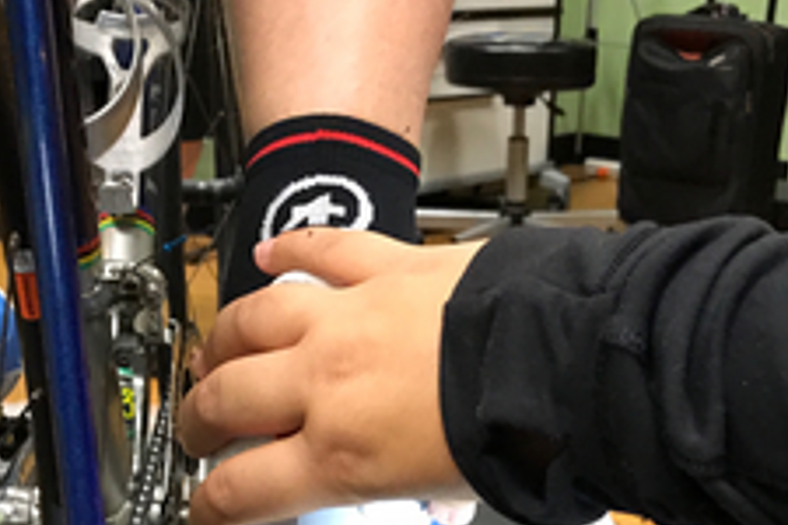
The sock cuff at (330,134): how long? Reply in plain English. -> At full length, the sock cuff at (330,134) measures close to 8.6 centimeters.
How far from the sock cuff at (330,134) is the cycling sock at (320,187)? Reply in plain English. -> A straight line from the cycling sock at (320,187) to the sock cuff at (330,134) would be 3.1 centimeters long.
